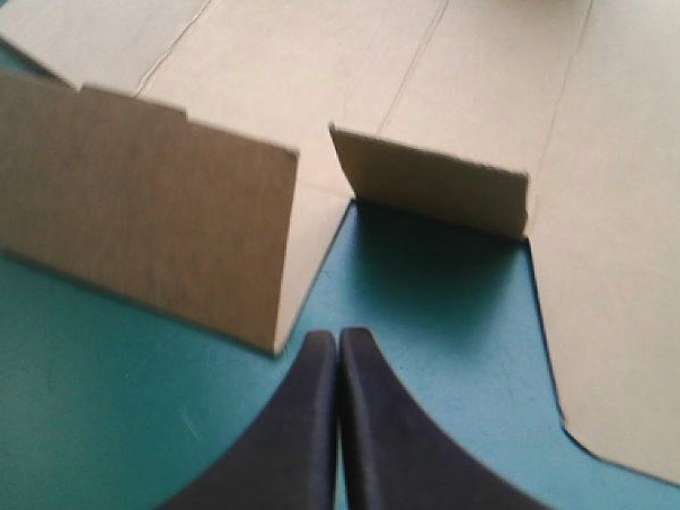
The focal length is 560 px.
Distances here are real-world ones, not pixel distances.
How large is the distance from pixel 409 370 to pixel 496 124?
0.17 meters

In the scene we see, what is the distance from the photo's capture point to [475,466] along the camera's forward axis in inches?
2.79

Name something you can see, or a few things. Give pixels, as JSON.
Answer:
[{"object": "tall wall", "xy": [146, 207]}]

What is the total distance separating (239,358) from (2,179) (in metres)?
0.16

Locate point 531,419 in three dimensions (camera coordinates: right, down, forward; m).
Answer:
(0.083, 0.071, 0.251)

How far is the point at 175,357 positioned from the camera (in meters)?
0.27

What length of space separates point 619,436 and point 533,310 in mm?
64

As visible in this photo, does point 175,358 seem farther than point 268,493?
Yes

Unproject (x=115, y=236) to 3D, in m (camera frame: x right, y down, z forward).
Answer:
(-0.112, -0.009, 0.277)

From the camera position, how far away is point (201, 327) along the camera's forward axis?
273 mm

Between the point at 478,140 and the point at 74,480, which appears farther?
the point at 478,140

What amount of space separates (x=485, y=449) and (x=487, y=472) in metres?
0.18

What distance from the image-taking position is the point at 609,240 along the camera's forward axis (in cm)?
29.5

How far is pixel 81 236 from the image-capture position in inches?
11.13

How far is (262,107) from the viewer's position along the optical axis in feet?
1.15

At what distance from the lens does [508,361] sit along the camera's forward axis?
0.868 feet

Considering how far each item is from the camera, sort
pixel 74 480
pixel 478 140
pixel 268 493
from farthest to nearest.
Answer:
pixel 478 140, pixel 74 480, pixel 268 493

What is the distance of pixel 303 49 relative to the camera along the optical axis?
0.38 metres
